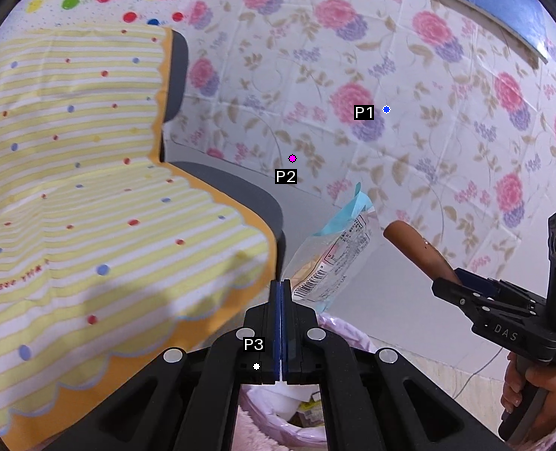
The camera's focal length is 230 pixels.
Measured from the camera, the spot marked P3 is 7 cm away.
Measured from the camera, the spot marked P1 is 46 cm away.
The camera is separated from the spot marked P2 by 62 cm.
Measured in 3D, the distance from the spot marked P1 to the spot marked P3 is 58 cm.
